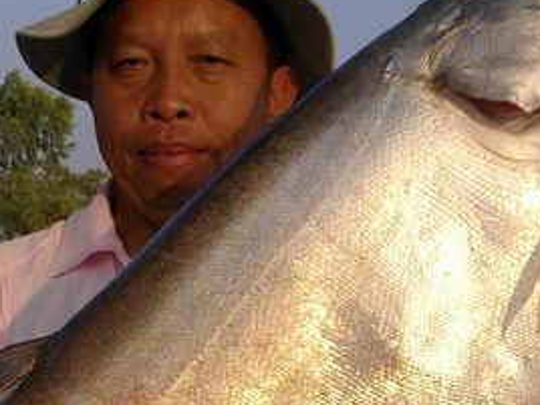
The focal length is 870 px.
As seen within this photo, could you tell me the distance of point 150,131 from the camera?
2703 millimetres

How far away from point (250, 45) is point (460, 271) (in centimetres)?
153

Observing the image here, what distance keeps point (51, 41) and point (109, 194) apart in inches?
21.6

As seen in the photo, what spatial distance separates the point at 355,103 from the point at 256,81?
1.28 meters

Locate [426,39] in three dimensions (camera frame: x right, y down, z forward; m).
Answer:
(0.28, -0.29, 1.73)

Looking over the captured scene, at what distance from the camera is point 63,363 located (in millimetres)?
1553

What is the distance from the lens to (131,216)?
9.60ft

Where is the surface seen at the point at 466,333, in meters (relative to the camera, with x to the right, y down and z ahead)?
(0.34, 0.23, 1.56)

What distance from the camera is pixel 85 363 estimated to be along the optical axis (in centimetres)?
154

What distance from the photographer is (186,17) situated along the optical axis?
2.81 metres

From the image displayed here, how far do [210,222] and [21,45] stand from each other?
1.75 m

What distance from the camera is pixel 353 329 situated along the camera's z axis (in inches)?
60.6

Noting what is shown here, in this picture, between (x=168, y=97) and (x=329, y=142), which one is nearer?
(x=329, y=142)

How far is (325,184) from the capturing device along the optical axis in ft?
5.29

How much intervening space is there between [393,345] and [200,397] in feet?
1.13

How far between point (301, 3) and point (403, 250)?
59.5 inches

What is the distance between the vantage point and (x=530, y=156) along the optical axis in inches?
64.5

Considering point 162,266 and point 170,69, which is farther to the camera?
point 170,69

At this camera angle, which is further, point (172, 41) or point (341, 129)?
point (172, 41)

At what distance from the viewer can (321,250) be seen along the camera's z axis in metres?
1.58

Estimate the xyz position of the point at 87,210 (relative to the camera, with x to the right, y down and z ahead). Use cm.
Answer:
(-61, 2, 290)
